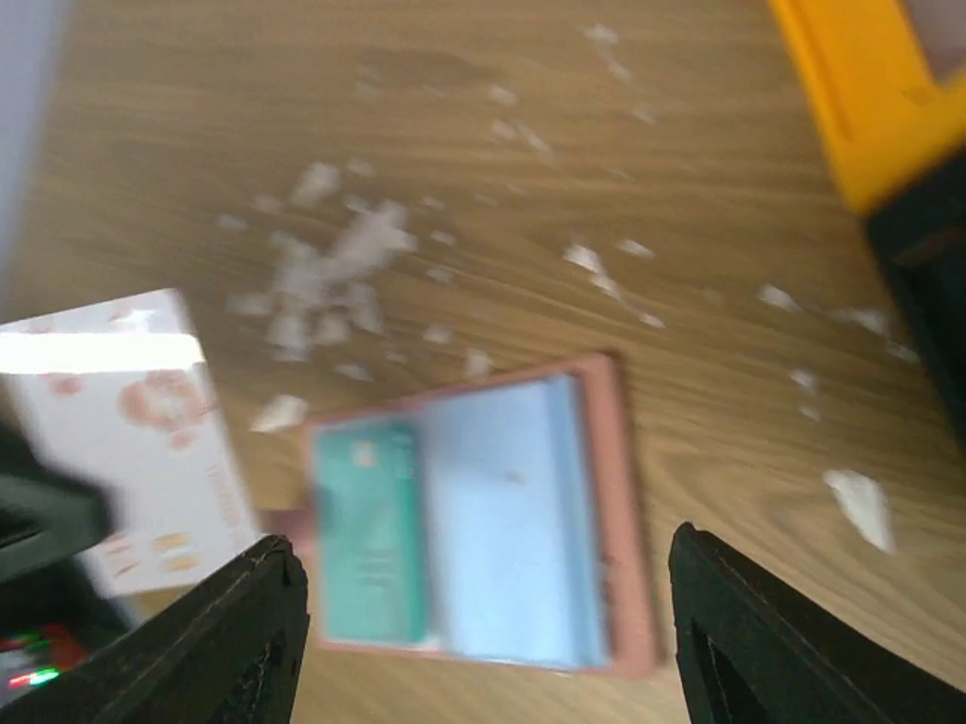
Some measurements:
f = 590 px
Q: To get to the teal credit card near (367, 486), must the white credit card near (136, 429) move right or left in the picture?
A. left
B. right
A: B
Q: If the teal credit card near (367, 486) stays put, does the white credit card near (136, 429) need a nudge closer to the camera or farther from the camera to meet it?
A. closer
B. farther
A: B
